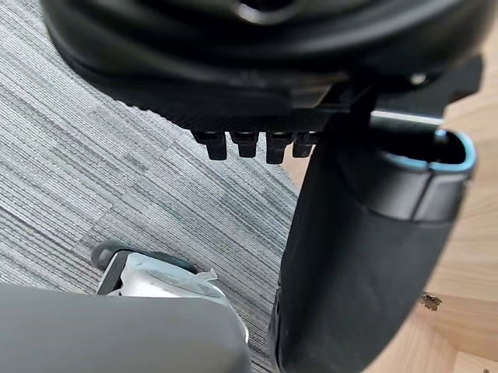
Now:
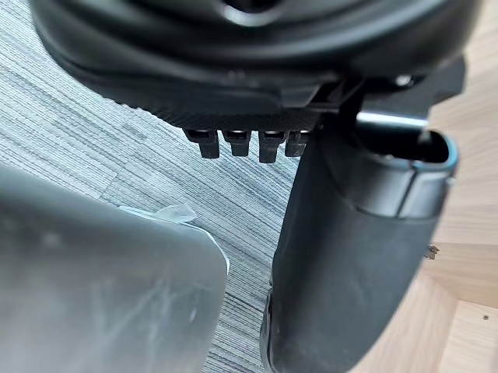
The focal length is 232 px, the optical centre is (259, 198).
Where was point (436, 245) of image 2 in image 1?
[438, 296]
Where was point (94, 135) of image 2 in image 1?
[93, 164]
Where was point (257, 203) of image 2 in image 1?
[255, 241]
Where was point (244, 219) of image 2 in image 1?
[242, 257]
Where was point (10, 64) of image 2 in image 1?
[15, 88]
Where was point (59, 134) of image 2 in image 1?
[56, 162]
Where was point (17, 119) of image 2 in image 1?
[13, 143]
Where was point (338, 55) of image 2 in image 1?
on the gripper
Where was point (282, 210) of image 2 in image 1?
[281, 249]
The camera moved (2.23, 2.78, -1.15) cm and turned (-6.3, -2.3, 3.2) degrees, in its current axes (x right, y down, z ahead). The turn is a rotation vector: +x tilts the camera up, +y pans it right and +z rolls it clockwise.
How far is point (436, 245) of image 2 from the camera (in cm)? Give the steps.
Same point in image 1: (438, 296)
Lens distortion: small
Without the rotation = (438, 296) rotated by (6.3, 2.3, -3.2) degrees = (451, 260)
Disparity in x = 451 − 436 = 15 px
Pixels from centre = 451 − 259 = 192 px
Depth = (focal length × move right − pixels from centre × move ahead) / disparity = (232 × 2.23 − 192 × (-1.15)) / 15 = (517.36 − (-220.8)) / 15 = 738.16 / 15 = 49.2 cm
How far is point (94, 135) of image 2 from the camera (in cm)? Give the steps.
Same point in image 1: (93, 164)
Lens distortion: small
Without the rotation = (93, 164) rotated by (6.3, 2.3, -3.2) degrees = (101, 148)
Disparity in y = 148 − 135 = 13 px
Pixels from centre = 148 − 198 = -50 px
Depth = (focal length × move down − pixels from centre × move ahead) / disparity = (232 × 2.78 − (-50) × (-1.15)) / 13 = (644.96 − 57.5) / 13 = 587.46 / 13 = 45.2 cm
